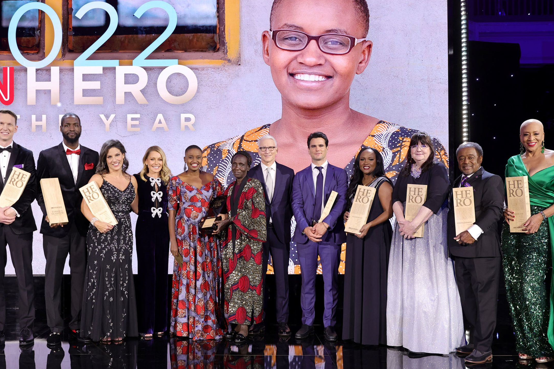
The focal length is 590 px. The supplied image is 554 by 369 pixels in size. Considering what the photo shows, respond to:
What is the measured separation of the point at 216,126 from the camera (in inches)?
251

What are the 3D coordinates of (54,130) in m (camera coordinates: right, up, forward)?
(-2.43, 0.59, 6.29)

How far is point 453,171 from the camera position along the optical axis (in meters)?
6.58

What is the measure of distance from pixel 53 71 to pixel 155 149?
195cm

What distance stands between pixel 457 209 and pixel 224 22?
3.36 metres

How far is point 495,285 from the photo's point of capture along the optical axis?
4439mm

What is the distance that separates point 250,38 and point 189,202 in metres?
2.23

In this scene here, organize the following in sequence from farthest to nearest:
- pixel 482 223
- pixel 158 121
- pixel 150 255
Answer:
pixel 158 121, pixel 150 255, pixel 482 223

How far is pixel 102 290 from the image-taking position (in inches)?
188

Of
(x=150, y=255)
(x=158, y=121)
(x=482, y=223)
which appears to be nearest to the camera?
(x=482, y=223)

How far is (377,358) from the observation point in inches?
177

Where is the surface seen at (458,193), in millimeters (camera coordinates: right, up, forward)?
(1344, -68, 4454)

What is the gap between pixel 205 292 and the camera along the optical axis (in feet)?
16.7

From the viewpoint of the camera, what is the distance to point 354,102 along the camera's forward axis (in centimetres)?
646

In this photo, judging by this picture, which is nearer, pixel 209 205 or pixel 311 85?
pixel 209 205

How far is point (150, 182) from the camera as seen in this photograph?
5.17 meters

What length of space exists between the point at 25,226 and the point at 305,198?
2.44 meters

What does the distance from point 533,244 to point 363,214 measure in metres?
1.28

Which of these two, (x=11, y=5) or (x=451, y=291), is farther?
(x=11, y=5)

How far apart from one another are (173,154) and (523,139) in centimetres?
348

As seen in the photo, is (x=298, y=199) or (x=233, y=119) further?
(x=233, y=119)

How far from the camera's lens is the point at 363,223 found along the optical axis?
493 cm

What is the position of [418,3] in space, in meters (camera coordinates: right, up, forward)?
(1.51, 1.94, 6.50)
